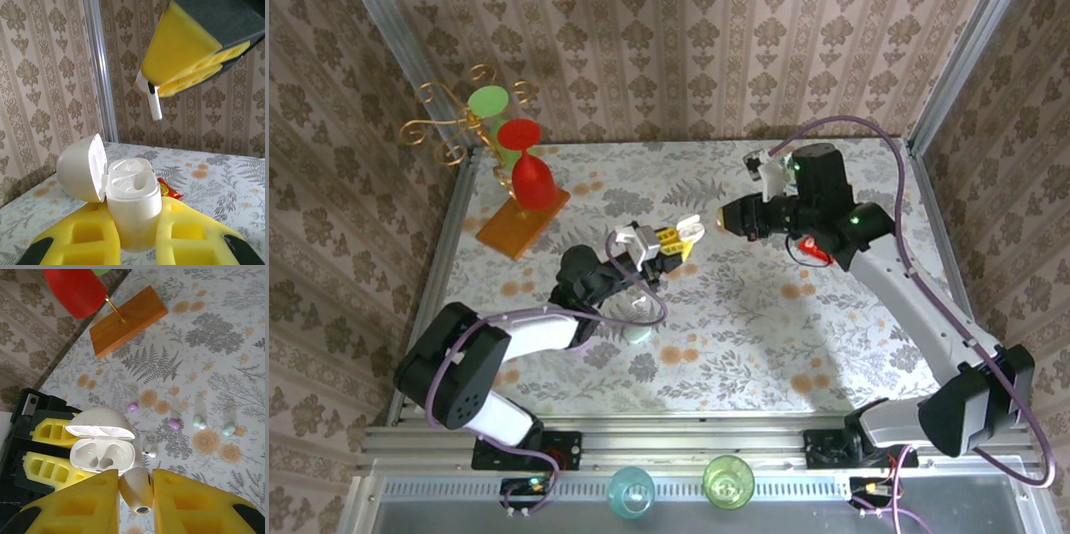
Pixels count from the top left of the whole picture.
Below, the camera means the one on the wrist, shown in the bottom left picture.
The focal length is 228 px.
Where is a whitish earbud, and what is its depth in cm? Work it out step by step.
Pixel: (138, 489)
Endpoints: (133, 468), (140, 514)
Size in the image = √((140 - 133)² + (514 - 468)²) = 47 px
True size ≈ 1.7 cm
Distance = focal length · true size / size in the image = 228 · 1.7 / 47 = 8.2 cm
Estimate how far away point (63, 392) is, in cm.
62.4
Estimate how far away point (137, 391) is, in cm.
49.0
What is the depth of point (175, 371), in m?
0.462
